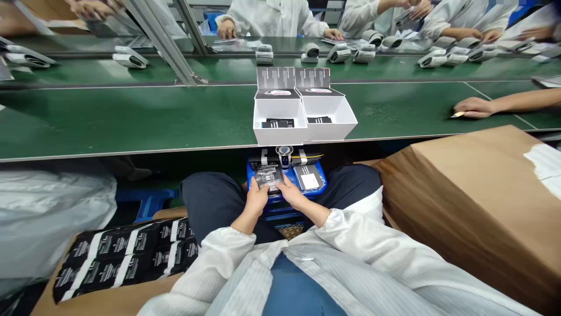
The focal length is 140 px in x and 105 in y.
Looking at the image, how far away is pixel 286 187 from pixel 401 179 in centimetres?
32.7

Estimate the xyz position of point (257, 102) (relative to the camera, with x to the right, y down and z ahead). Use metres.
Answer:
(-0.066, -0.174, 0.337)

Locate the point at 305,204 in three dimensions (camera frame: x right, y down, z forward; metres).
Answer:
(0.052, 0.163, 0.342)

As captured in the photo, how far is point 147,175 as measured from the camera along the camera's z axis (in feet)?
3.037

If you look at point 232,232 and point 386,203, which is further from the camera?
point 386,203

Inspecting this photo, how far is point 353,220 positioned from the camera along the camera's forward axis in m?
0.296

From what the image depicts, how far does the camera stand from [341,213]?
12.37 inches

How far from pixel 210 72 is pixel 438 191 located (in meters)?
1.068

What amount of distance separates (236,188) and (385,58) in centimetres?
147.1

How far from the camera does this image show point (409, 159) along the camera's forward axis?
34.5cm

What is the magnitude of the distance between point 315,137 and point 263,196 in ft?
0.815

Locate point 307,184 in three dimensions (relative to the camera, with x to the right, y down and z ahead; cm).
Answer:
(7.8, 13.0, 46.3)

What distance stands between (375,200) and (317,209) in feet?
0.566

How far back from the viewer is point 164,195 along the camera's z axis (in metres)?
0.884

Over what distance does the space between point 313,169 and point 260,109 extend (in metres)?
0.314

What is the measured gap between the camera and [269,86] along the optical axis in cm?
42.3

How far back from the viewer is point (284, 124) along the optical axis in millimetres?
389

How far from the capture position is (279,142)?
14.02 inches

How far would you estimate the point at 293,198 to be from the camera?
35.7cm
